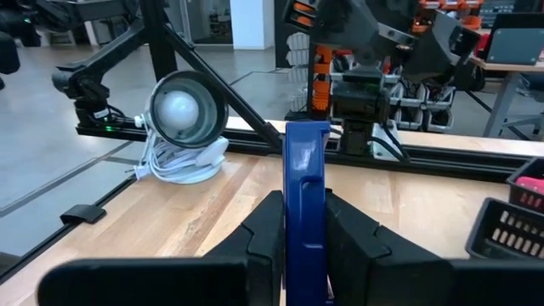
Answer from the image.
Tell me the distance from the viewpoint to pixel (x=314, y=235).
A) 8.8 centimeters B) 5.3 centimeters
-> A
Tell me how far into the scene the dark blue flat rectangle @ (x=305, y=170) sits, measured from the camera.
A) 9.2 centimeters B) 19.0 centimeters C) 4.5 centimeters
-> A
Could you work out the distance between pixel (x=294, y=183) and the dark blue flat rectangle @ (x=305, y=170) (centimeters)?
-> 0.6 centimeters
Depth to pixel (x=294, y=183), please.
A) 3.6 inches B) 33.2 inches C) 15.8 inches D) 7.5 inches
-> A
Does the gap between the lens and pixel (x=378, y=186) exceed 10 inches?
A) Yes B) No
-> A
